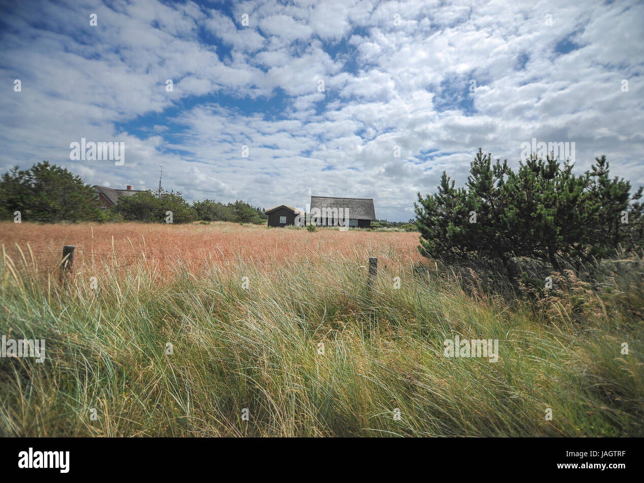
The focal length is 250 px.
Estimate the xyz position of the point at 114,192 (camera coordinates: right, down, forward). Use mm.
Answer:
(-39813, -9359, 47530)

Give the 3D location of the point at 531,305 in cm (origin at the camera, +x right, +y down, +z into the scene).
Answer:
(337, 103, 399)

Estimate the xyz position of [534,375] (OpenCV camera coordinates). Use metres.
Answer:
(1.86, 1.17, 2.17)

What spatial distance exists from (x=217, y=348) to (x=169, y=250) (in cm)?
485

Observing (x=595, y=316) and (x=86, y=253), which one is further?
(x=86, y=253)

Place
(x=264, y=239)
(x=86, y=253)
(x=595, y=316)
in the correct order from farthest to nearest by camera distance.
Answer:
1. (x=264, y=239)
2. (x=86, y=253)
3. (x=595, y=316)

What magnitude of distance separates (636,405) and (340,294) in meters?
2.98

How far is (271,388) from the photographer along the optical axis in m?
2.28

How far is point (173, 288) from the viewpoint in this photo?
13.2 feet

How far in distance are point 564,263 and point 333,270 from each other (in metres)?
4.54

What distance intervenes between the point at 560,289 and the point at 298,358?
14.1 ft

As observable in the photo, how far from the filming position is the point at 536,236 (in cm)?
475

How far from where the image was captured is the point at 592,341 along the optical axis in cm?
239

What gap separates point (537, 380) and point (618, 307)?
186 cm

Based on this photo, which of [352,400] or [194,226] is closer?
[352,400]

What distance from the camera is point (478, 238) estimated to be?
5.42 m

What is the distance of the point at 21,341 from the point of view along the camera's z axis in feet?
8.16

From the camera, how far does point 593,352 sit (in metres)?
2.23

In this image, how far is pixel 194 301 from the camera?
3.64m

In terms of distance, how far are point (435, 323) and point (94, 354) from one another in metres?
3.90

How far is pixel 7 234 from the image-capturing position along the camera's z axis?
4.44m

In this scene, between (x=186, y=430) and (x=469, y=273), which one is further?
(x=469, y=273)
